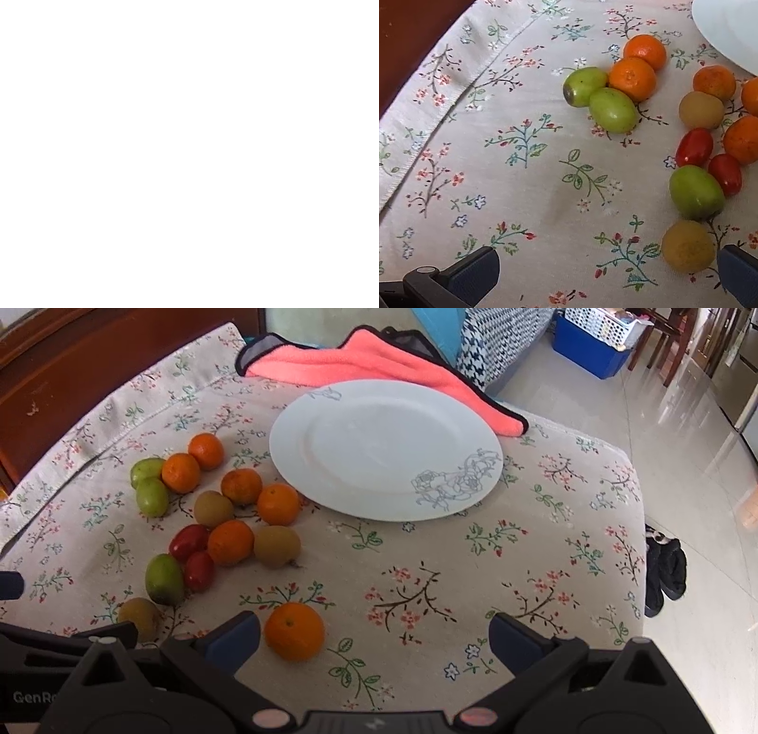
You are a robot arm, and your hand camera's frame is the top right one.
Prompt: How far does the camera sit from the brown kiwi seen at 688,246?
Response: 16.1 centimeters.

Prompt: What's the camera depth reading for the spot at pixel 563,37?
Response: 31.1 centimeters.

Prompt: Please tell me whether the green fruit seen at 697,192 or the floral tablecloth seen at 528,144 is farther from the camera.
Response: The floral tablecloth.

